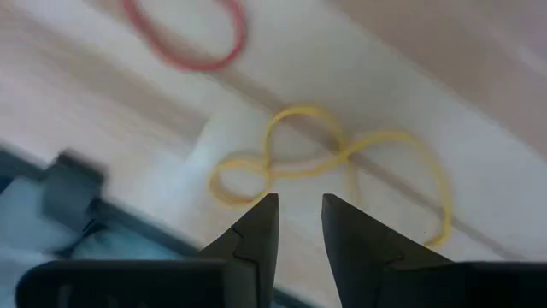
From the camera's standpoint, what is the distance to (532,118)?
94 millimetres

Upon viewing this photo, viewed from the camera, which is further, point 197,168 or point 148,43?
point 197,168

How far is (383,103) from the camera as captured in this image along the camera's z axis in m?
0.100

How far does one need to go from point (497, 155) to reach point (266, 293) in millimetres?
97

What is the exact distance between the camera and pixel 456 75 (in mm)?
91

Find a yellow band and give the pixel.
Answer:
(332, 162)

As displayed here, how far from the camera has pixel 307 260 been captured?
15.4 cm

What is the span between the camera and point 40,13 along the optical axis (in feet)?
0.342

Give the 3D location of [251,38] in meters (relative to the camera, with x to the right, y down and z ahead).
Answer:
(-0.008, -0.041, 0.096)

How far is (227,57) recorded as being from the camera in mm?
101

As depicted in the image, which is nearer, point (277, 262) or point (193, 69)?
point (193, 69)

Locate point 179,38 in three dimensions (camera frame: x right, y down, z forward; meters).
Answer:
(-0.035, -0.042, 0.100)

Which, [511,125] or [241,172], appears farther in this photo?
[241,172]

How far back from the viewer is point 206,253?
6.1 cm

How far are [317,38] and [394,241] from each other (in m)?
0.066

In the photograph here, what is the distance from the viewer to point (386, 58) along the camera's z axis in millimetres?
92

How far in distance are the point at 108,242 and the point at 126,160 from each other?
0.224 ft

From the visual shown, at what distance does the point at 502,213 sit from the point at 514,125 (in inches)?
1.65
